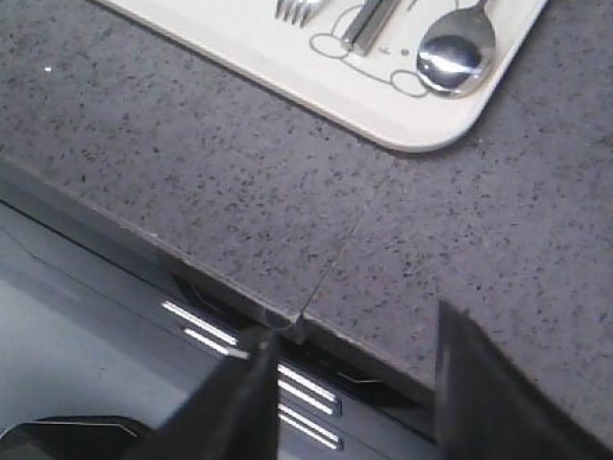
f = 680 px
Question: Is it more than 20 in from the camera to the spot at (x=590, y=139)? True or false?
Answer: False

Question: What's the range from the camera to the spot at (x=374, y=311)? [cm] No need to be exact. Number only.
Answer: 29

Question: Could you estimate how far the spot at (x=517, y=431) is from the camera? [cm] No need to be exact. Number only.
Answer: 8

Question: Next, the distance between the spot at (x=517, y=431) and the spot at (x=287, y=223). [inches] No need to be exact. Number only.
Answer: 9

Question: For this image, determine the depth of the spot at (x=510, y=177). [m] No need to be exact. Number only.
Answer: 0.31

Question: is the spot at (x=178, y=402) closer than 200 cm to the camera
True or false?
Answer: True

